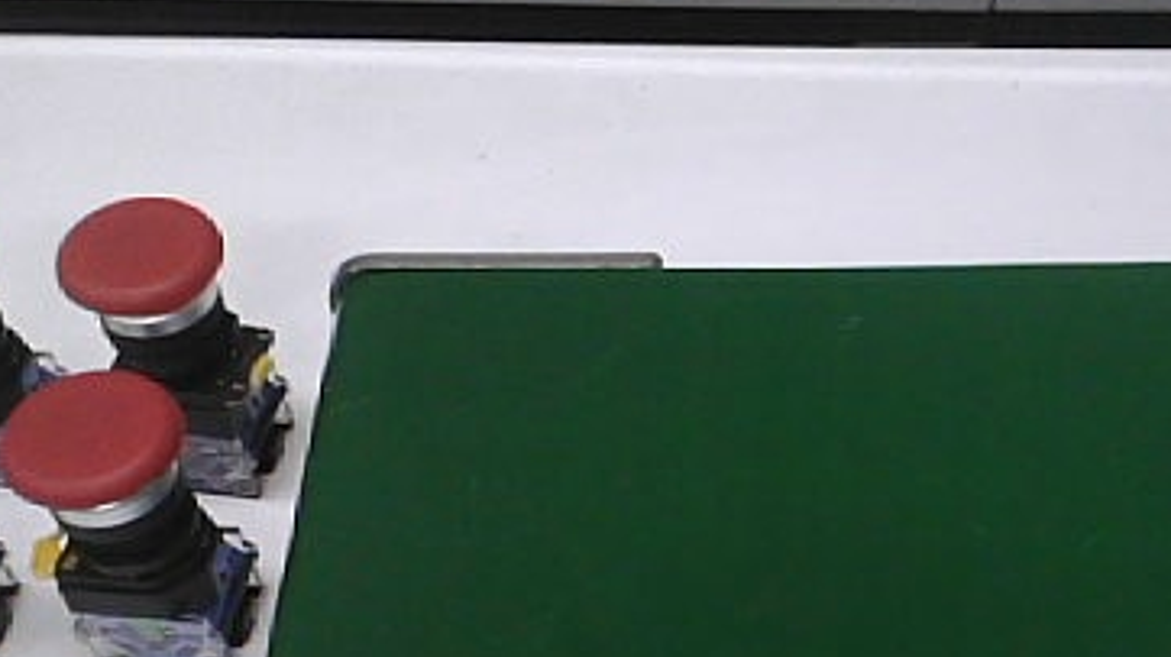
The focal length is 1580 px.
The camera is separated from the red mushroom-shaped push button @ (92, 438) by 13.5 inches.
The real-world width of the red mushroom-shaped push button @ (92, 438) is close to 1.5 inches.
